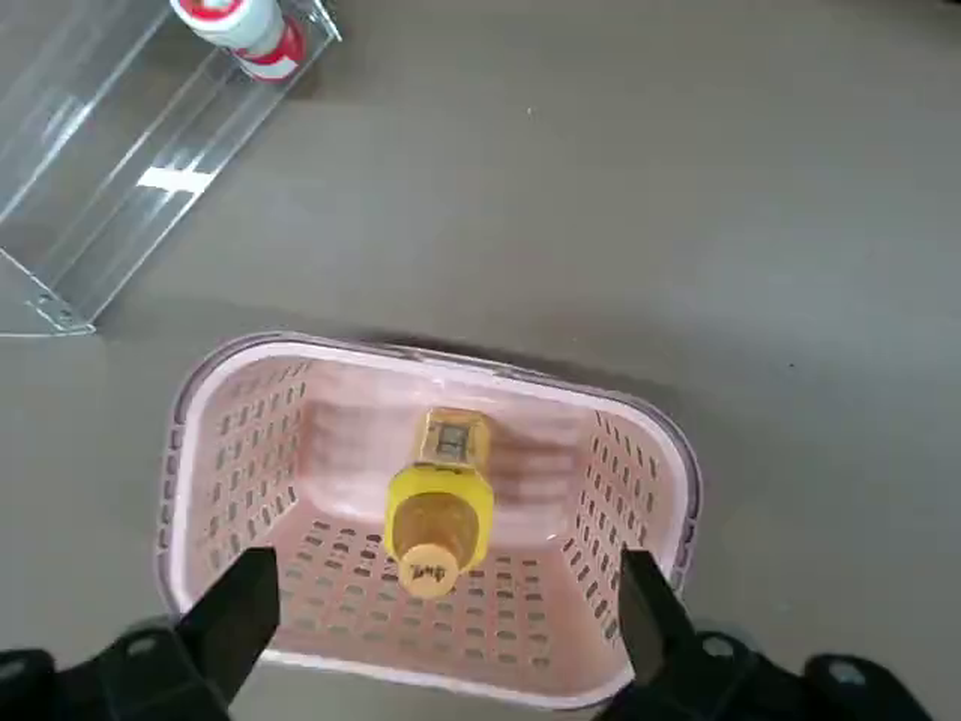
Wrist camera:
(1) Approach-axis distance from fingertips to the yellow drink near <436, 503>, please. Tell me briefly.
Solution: Estimated 148 millimetres.
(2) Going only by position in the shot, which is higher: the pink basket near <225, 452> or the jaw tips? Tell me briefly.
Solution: In the shot, the pink basket near <225, 452> appears higher than the jaw tips.
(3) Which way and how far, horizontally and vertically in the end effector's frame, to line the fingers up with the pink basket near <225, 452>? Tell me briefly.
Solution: Go 154 millimetres left and 27 millimetres down.
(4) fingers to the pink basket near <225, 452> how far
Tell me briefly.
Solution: About 252 millimetres from the pink basket near <225, 452>.
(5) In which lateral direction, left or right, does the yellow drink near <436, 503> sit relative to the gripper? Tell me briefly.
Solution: left
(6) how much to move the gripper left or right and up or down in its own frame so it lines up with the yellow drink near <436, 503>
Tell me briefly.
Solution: You'd move 19 millimetres left and 40 millimetres down.
